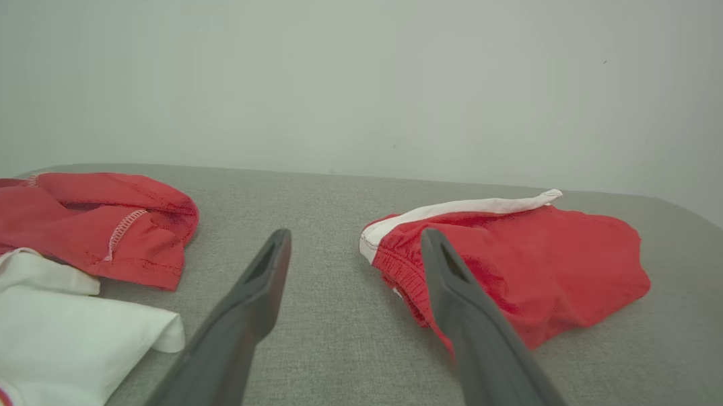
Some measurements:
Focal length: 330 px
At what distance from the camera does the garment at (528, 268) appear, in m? 0.241
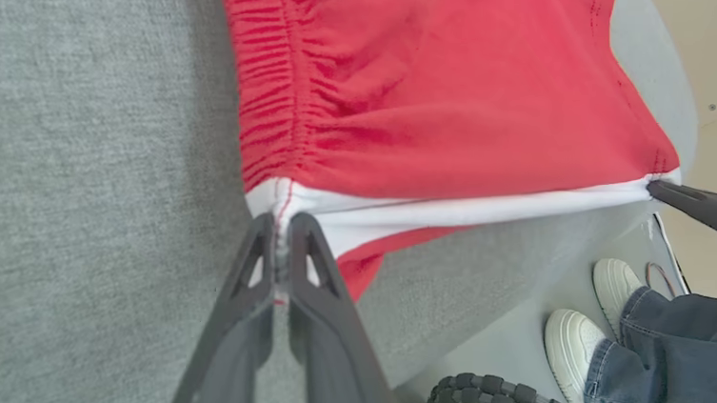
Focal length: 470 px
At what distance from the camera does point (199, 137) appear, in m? 0.113
